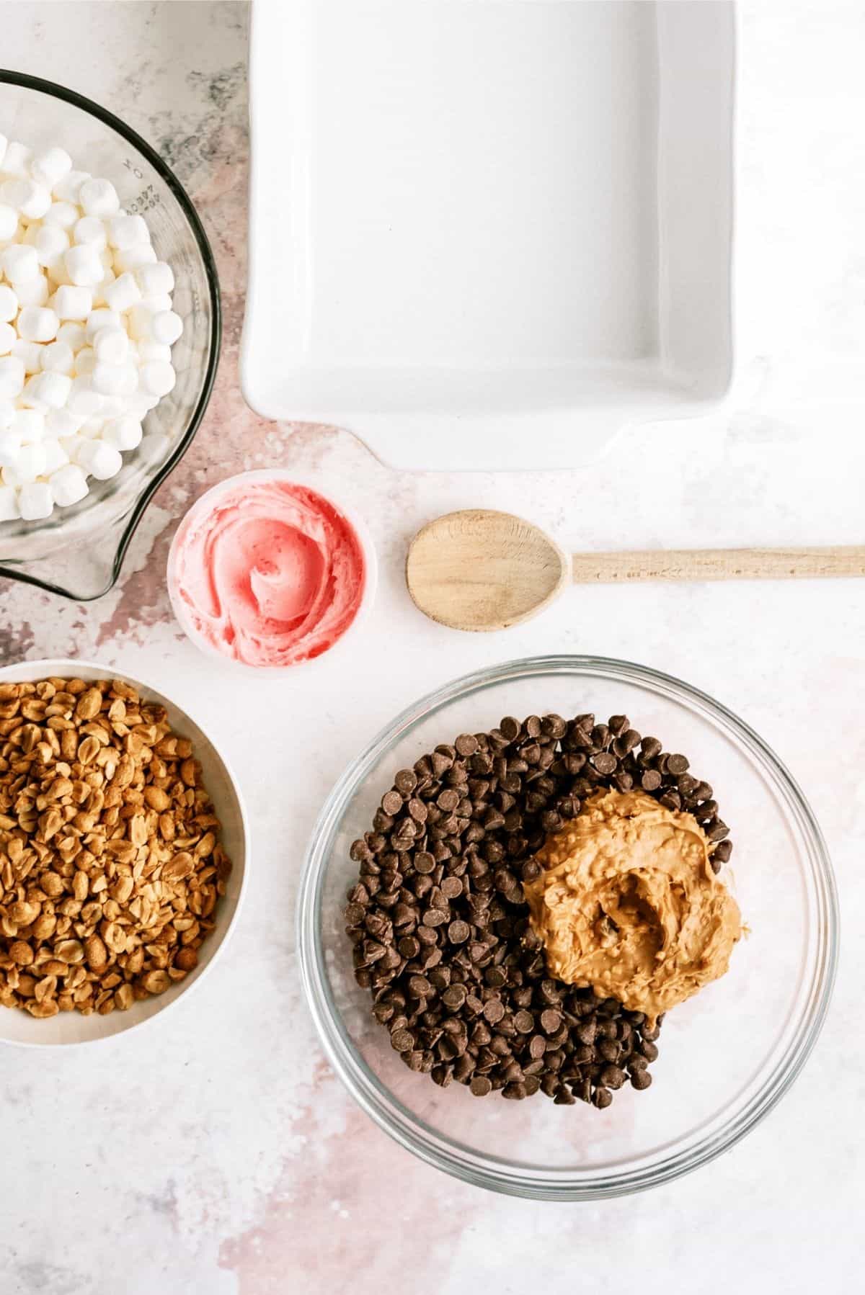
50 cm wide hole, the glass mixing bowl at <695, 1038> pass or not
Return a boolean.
true
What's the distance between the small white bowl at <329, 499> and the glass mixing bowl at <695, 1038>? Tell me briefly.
approx 27.7 cm
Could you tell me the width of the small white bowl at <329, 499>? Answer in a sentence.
I'd say 8.7 cm.
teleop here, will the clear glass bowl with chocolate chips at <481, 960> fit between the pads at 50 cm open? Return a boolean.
true
